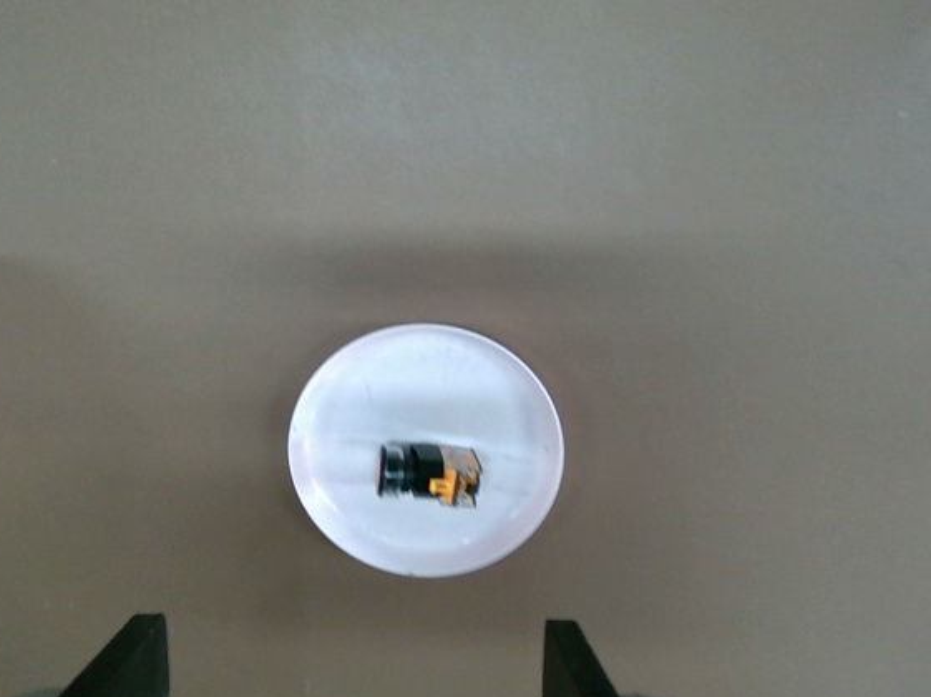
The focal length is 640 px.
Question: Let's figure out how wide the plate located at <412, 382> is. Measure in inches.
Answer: 7.3

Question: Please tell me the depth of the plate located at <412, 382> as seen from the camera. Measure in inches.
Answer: 17.1

